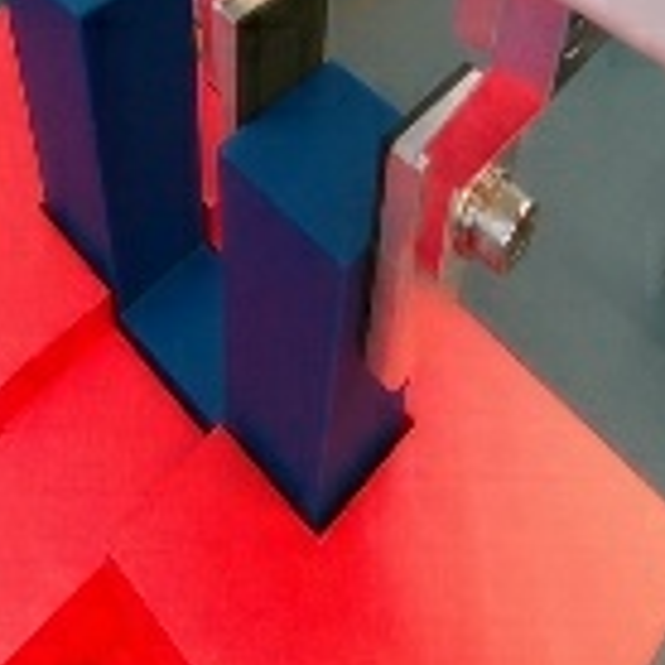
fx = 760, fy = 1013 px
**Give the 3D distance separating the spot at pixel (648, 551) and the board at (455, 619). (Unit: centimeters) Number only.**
4.7

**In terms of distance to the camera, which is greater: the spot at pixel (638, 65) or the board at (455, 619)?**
spot at pixel (638, 65)

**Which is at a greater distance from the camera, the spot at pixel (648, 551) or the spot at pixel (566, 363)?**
spot at pixel (566, 363)

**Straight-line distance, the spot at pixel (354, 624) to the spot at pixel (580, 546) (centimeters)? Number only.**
5.3

